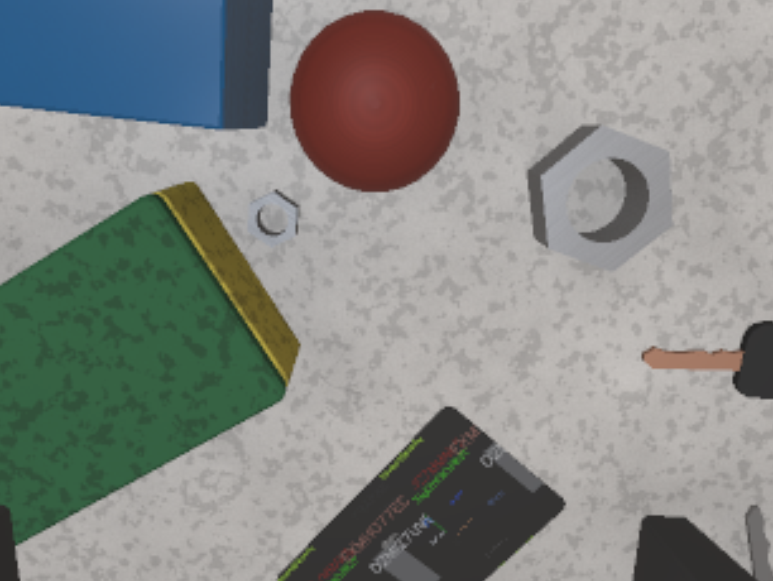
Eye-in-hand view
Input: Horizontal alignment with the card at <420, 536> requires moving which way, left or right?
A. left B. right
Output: B
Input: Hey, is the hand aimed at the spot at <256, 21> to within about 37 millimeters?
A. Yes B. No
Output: B
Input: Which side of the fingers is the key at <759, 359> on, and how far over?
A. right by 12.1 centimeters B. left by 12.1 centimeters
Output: A
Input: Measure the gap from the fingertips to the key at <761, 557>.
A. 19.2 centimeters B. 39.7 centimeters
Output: A
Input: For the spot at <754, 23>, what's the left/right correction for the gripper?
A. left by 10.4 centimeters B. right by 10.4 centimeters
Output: B
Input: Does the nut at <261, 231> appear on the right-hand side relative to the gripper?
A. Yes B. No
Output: B
